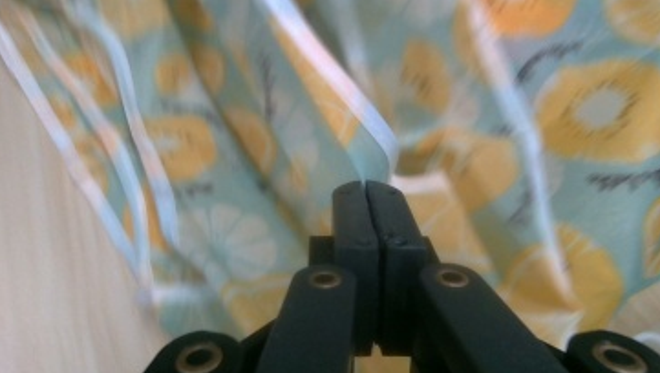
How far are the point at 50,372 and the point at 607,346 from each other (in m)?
0.18

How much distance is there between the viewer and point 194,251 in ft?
0.53

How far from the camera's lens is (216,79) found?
0.18 m

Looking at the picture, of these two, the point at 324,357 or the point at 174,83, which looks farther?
the point at 174,83

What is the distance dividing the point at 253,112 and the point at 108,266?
0.09m

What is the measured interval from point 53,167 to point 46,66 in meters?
0.05

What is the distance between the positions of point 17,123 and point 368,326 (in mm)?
209

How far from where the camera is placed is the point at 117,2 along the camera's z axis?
0.18 m

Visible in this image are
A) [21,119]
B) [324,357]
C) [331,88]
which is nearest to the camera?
[324,357]

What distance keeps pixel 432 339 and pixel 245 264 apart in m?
0.11

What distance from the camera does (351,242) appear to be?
78 millimetres

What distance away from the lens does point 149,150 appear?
0.575 ft

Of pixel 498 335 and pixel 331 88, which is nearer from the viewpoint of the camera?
pixel 498 335

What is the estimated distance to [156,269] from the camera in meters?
0.16

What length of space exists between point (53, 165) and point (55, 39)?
0.206ft

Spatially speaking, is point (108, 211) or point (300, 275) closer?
point (300, 275)

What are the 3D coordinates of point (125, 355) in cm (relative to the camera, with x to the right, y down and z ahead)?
(-8.1, 6.7, 15.6)

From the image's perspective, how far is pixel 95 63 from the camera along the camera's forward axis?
0.19 meters

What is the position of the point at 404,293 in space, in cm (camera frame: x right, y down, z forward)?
(1.4, 2.1, 7.7)

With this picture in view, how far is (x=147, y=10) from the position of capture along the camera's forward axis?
0.18m

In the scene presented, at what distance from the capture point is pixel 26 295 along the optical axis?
0.16 metres

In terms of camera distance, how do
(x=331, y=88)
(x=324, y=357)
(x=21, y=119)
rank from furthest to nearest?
(x=21, y=119) → (x=331, y=88) → (x=324, y=357)

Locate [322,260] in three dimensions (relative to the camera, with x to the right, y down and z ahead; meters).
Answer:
(-0.002, 0.015, 0.081)
